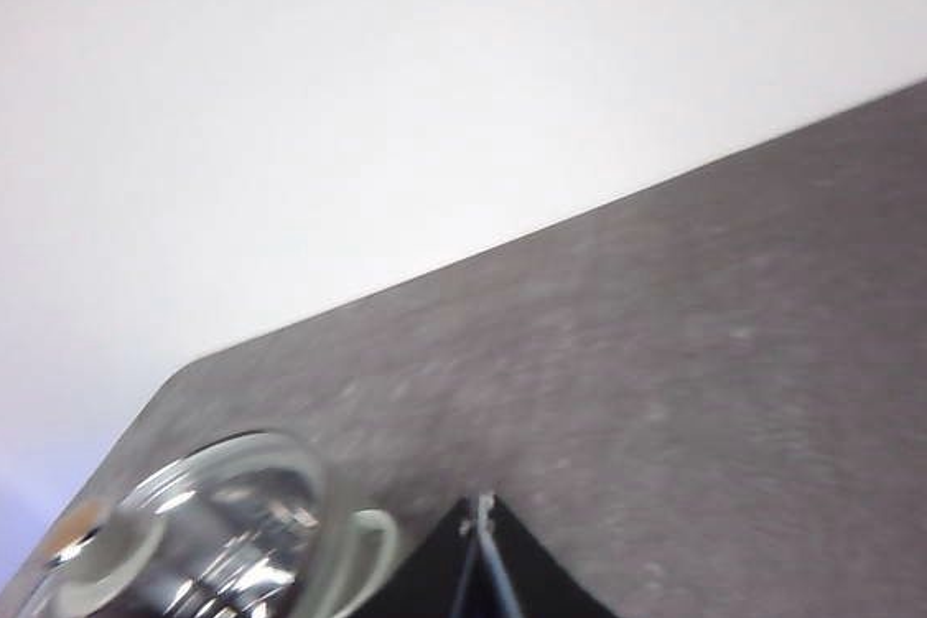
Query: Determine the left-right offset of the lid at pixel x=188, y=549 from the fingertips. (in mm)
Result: Left 187 millimeters
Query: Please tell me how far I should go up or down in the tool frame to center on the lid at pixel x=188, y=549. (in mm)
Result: Down 209 millimeters
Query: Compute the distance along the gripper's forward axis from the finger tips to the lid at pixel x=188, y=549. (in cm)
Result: 29.4 centimeters
